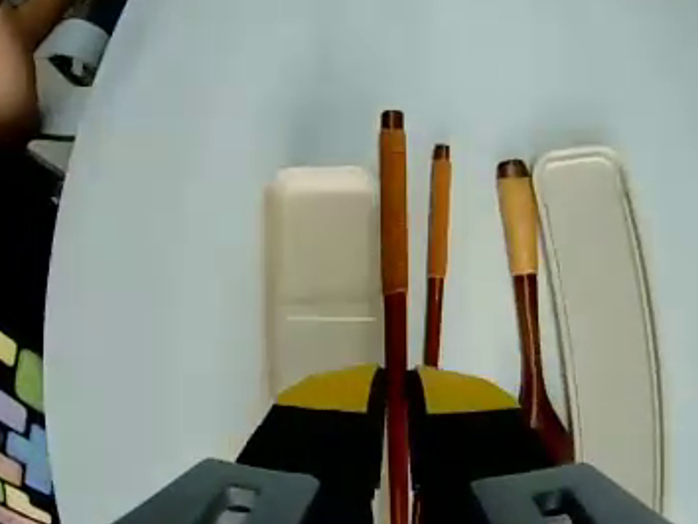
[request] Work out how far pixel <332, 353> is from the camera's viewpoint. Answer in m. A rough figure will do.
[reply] Around 0.19 meters.
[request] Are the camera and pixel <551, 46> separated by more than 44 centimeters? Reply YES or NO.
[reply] NO
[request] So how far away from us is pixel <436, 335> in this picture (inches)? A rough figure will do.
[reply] Close to 7 inches.
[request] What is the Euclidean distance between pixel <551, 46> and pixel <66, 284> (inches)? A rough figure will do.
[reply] Roughly 13 inches in a straight line.
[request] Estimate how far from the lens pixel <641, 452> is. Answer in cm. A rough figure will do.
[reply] I'd estimate 17 centimeters.
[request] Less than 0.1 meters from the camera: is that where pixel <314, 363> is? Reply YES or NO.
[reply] NO
